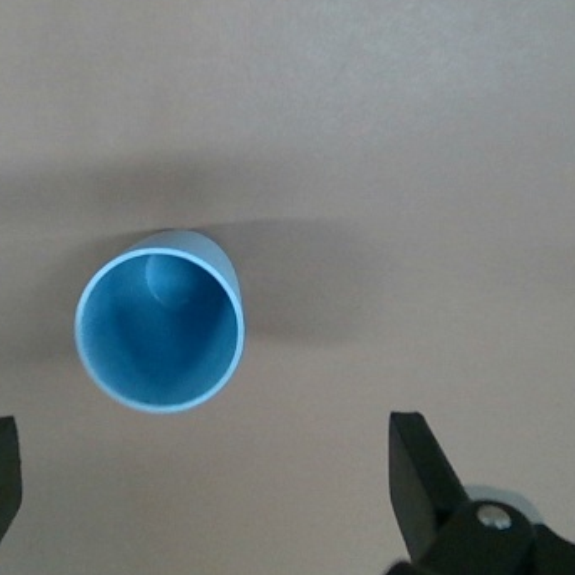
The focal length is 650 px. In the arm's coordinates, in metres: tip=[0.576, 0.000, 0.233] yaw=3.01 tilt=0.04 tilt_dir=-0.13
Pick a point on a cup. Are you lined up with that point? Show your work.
Cup: pixel (161, 321)
Spot straight below the gripper: (234, 285)
Error right in the picture ≈ -0.049 m
Error up in the picture ≈ -0.043 m
Picture right, in the arm's axes = (cos(yaw), sin(yaw)) = (cos(3.01), sin(3.01)) = (-0.991, 0.131)
Picture up, in the arm's axes = (-sin(yaw), cos(yaw)) = (-0.131, -0.991)
Move = error right * picture right + error up * picture up = -0.049 * (-0.991, 0.131) + (-0.043) * (-0.131, -0.991) = (0.054, 0.036) m
New position = tip + move = (0.576, 0.000) + (0.054, 0.036) = (0.630, 0.036) m
Distance to move = sqrt(0.054^2 + 0.036^2) = 0.065 m
Lined up (within 0.02 m)? 0.065 >= 0.02, so no
